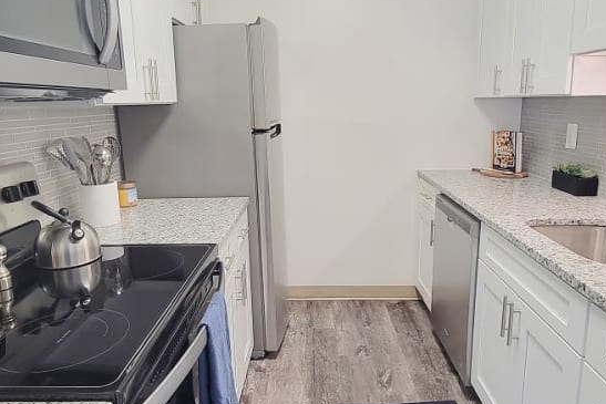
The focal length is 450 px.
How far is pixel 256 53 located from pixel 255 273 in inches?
43.3

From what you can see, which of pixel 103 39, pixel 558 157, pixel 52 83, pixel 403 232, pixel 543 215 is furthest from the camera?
pixel 403 232

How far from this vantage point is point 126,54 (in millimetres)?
1595

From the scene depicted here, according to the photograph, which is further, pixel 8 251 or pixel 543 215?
pixel 543 215

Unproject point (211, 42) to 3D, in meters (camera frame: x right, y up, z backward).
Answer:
(-0.44, 0.77, -2.15)

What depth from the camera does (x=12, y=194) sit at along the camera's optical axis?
1.37 meters

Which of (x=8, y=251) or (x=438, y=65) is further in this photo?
(x=438, y=65)

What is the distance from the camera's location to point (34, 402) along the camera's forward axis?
75 centimetres

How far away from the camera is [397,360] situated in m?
2.51

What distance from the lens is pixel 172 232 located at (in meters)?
1.68

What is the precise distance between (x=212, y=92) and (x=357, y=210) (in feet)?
4.58

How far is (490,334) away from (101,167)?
1.71m

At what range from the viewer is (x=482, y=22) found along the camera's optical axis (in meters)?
2.76

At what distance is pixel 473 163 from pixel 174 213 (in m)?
2.06

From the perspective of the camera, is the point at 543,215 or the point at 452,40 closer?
the point at 543,215

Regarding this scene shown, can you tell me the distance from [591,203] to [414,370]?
1.19 metres

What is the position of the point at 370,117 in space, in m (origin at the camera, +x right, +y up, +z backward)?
(0.46, 0.57, -3.03)

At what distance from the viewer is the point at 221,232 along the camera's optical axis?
5.51 ft

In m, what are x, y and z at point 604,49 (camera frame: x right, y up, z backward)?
(1.09, 0.56, -1.61)

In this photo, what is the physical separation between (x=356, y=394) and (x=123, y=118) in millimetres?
1771

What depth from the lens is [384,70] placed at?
9.75 feet

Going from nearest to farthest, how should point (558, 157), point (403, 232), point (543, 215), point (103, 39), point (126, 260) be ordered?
point (103, 39), point (126, 260), point (543, 215), point (558, 157), point (403, 232)

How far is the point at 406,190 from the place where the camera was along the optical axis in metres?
3.13
